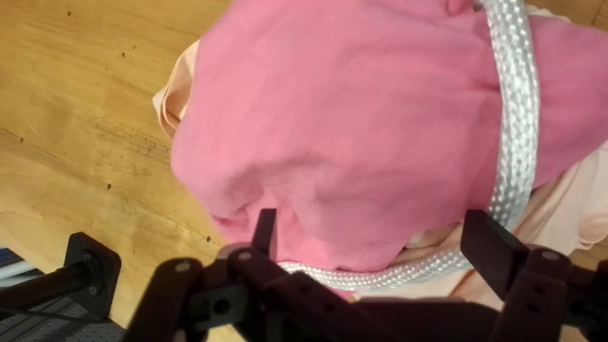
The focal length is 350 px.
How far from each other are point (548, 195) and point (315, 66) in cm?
12.6

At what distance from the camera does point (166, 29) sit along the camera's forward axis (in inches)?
13.52

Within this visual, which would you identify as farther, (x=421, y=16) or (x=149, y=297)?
(x=421, y=16)

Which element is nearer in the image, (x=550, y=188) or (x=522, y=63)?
(x=522, y=63)

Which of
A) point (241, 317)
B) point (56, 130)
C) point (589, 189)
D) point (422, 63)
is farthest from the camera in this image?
point (56, 130)

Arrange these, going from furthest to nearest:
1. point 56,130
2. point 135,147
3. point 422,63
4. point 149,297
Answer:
1. point 56,130
2. point 135,147
3. point 422,63
4. point 149,297

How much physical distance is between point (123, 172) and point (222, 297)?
0.320 m

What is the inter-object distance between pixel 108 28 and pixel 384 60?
346mm

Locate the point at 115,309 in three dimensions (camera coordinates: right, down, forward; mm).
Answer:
(-219, 157, 401)

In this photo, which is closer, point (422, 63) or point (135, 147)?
point (422, 63)

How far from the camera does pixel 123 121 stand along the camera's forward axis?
1.222ft

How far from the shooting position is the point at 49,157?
0.419m

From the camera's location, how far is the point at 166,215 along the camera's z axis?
363mm

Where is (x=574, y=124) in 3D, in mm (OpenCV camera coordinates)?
(106, -19, 138)

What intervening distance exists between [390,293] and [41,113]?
1.450 feet

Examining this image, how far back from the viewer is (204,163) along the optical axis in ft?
0.652

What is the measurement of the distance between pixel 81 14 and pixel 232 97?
322mm

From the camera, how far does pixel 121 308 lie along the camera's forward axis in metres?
0.397

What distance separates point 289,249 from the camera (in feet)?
0.905

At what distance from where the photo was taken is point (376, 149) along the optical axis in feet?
0.511

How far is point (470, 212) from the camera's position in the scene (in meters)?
0.153

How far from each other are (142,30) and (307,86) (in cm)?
28.0

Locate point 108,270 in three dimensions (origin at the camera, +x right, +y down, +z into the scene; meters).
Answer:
(-0.219, 0.108, 0.389)
